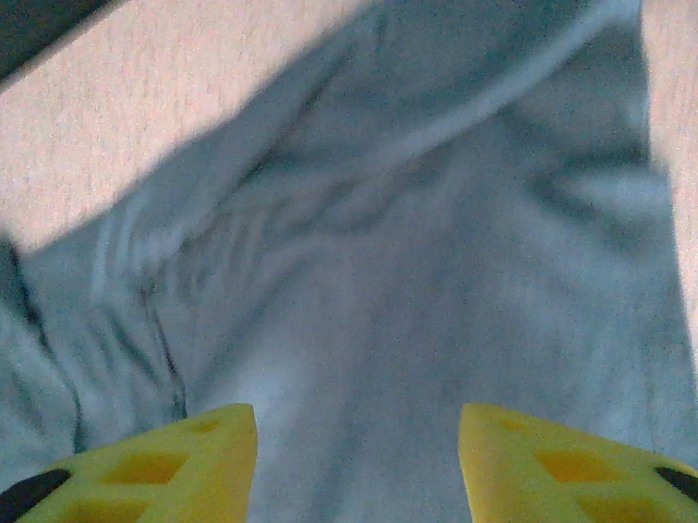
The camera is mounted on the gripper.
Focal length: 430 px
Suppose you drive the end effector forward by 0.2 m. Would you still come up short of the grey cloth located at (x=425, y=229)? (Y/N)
N

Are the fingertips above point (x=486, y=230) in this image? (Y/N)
N

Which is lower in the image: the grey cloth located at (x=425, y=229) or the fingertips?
the fingertips

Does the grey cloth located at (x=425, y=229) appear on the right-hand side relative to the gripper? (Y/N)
Y

